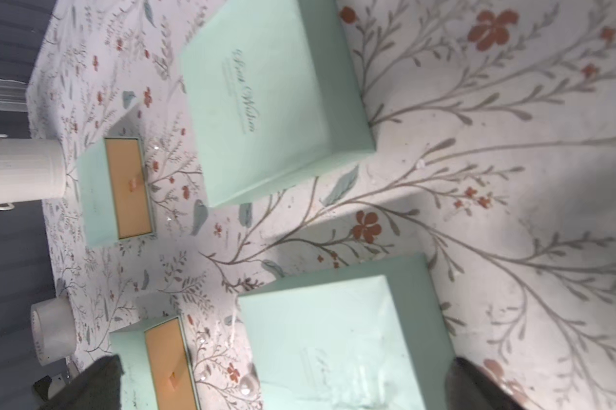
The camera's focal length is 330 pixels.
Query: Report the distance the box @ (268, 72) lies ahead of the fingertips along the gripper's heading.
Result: Roughly 0.094 m.
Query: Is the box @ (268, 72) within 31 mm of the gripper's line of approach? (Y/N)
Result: N
